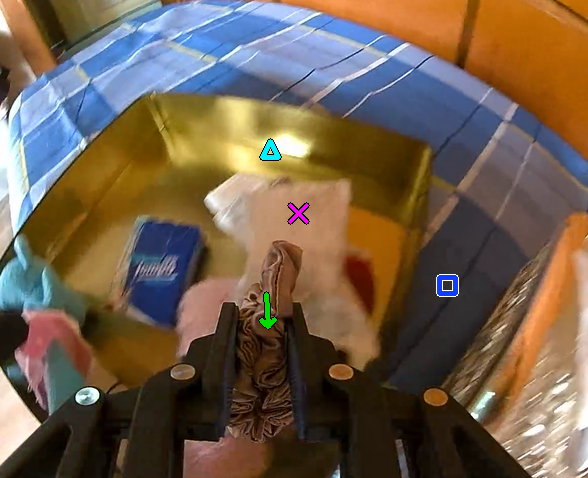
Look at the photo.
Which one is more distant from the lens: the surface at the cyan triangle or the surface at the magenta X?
The surface at the cyan triangle

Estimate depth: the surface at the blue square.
Roughly 19.8 centimeters

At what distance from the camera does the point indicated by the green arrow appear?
Roughly 10.6 centimeters

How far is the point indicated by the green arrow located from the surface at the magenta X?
Roughly 7.1 centimeters

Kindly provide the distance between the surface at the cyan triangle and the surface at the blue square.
Roughly 18.5 centimeters

